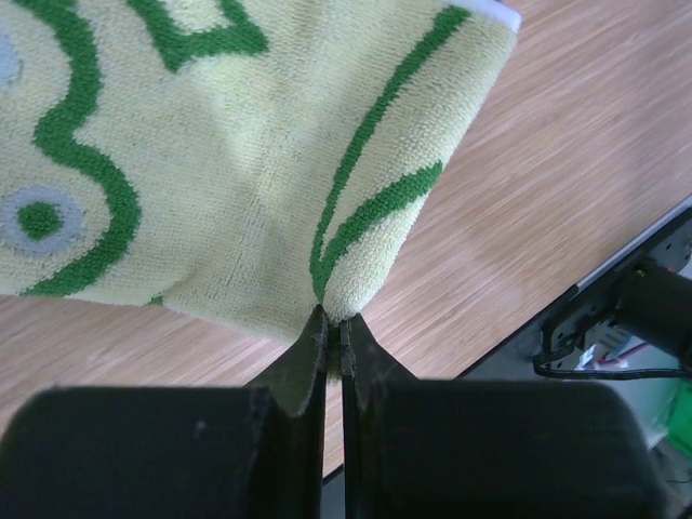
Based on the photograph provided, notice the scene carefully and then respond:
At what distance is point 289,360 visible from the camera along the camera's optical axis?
0.310ft

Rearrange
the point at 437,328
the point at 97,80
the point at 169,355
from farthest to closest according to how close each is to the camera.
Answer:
the point at 437,328 > the point at 169,355 > the point at 97,80

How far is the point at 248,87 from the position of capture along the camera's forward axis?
5.60 inches

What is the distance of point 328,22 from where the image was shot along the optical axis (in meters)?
0.140

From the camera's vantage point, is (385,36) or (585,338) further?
(585,338)

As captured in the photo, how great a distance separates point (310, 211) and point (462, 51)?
0.074m

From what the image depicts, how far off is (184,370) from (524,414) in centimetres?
17.8

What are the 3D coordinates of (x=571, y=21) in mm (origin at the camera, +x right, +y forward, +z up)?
(113, 212, 122)

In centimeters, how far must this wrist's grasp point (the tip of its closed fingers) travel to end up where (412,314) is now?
10.9

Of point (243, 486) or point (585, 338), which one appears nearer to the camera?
point (243, 486)

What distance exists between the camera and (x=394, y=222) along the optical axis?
134 mm

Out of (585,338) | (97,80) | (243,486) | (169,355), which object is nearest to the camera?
(243,486)

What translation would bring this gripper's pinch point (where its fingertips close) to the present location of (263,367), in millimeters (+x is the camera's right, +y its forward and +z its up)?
(-38, 59, -33)

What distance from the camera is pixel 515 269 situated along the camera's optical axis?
284 millimetres

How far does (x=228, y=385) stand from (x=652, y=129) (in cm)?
32.5

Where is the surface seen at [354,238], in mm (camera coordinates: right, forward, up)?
(2, 132, 7)

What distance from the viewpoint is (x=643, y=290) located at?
0.340 meters

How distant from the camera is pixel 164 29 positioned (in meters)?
0.124

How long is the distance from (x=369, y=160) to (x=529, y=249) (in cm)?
18.4

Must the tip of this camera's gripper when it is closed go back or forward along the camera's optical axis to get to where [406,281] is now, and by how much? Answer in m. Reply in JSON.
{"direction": "forward", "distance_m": 0.085}

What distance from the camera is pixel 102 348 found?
6.37 inches

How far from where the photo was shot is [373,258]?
13.2 cm

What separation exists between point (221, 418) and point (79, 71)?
0.130 meters

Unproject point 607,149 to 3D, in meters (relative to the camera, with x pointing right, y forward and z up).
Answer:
(0.172, 0.278, 0.074)

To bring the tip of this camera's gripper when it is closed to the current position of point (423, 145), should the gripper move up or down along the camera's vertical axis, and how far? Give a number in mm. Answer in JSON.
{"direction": "up", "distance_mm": 55}

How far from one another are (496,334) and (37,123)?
0.948 feet
